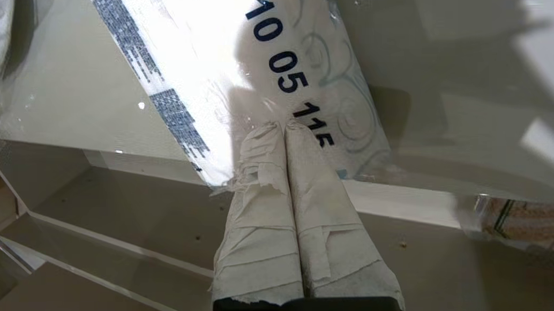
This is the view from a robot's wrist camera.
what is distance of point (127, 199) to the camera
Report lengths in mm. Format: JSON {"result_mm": 608}
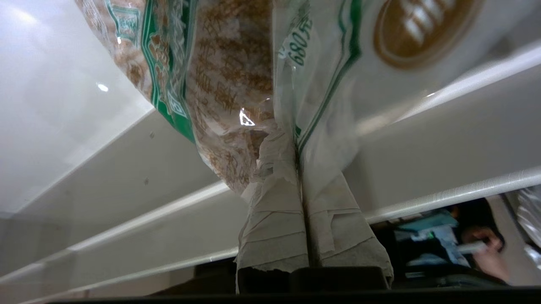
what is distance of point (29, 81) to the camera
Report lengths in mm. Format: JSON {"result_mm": 306}
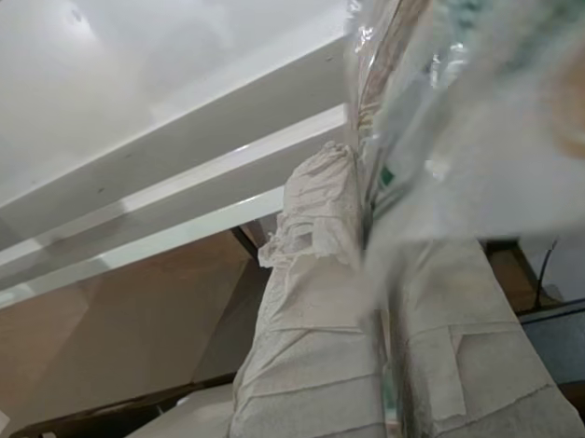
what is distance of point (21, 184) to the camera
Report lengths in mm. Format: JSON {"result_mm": 813}
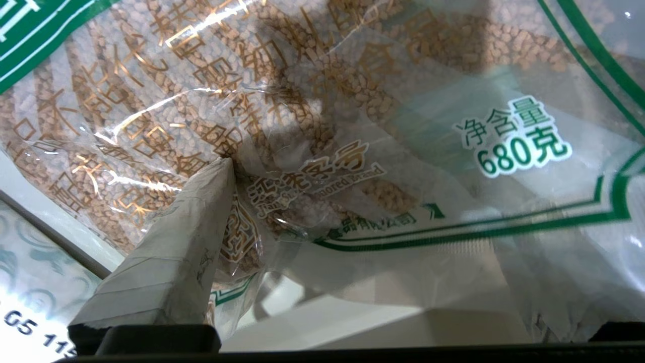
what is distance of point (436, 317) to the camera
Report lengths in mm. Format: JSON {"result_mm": 404}
